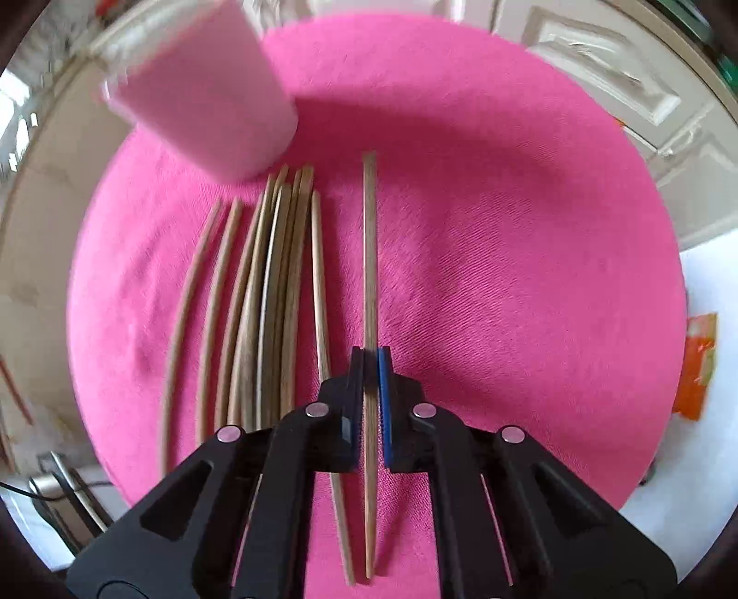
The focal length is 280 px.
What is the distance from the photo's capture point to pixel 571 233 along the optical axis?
12.9 cm

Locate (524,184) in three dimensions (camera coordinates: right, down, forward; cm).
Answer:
(8.7, -5.6, 13.7)

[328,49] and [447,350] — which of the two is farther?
[328,49]

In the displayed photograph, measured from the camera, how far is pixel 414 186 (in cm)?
14.3

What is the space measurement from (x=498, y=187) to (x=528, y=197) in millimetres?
18

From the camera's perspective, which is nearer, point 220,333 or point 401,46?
point 220,333

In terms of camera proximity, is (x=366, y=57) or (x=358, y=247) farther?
(x=366, y=57)

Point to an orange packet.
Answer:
(699,364)

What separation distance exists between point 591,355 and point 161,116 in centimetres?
24.0

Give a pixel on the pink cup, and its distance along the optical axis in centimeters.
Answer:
(203,97), 8.5 centimeters

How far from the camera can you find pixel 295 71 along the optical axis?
0.17 meters

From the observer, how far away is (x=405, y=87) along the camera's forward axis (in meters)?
0.16

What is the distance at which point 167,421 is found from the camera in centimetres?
13.3

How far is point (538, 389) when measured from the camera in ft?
0.39

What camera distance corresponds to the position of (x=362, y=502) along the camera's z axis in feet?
0.38

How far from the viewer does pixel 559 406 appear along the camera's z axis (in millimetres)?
114

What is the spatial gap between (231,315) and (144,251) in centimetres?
10.4

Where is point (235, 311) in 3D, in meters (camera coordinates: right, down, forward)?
(-0.072, 0.014, 0.138)

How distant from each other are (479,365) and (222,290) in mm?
141
